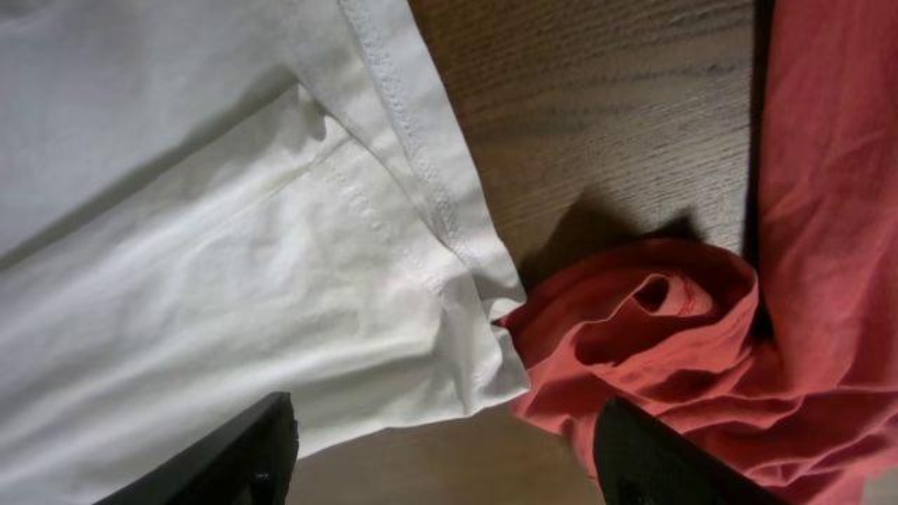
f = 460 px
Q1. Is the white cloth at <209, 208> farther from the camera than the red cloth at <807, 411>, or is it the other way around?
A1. The red cloth.

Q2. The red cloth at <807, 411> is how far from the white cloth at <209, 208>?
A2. 28.3 cm.

